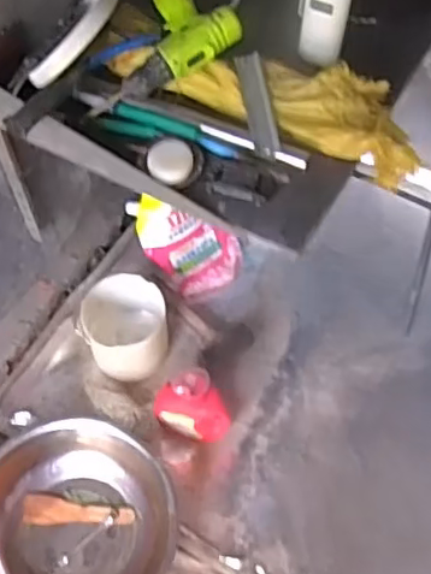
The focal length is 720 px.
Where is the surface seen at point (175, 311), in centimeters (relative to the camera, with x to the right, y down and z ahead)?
(-8.4, 5.0, 148.4)

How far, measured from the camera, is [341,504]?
52.23 inches

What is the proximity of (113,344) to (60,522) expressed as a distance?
345 millimetres

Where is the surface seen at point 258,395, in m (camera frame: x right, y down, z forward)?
(0.084, 0.212, 1.399)

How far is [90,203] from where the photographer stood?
1379mm

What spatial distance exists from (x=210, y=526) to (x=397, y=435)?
407mm

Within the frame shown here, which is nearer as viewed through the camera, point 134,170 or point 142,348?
point 134,170

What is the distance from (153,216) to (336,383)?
496mm

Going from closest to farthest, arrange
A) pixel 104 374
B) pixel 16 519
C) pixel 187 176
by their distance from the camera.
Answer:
1. pixel 187 176
2. pixel 16 519
3. pixel 104 374

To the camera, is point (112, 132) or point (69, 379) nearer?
point (112, 132)

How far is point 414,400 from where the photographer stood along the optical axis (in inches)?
56.05

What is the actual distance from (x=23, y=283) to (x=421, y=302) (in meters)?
0.80

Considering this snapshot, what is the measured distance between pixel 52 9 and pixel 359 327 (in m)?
0.85

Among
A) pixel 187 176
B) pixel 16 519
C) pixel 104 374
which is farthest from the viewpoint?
pixel 104 374

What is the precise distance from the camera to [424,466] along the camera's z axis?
136.2cm

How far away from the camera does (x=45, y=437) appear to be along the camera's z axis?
4.272 ft

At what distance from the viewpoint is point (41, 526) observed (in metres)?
1.29

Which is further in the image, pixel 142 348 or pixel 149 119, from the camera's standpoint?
pixel 142 348

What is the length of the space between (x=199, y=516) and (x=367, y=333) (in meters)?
0.51

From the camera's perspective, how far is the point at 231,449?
134.9 centimetres

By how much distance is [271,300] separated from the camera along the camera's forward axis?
4.838ft

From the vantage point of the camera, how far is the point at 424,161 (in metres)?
1.51

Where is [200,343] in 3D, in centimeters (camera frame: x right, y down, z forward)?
(-3.0, 11.3, 143.1)
